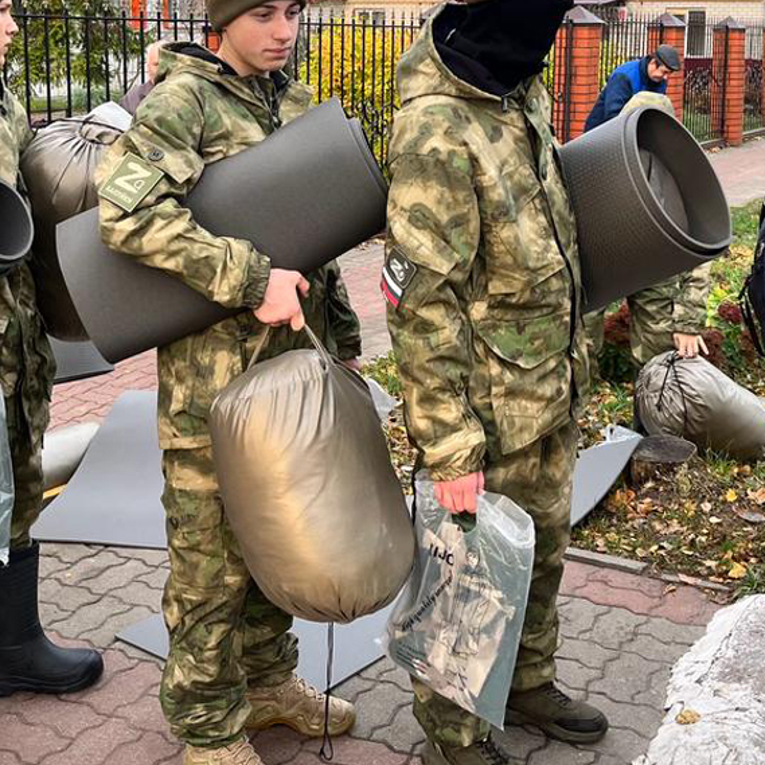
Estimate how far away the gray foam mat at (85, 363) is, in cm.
346.5
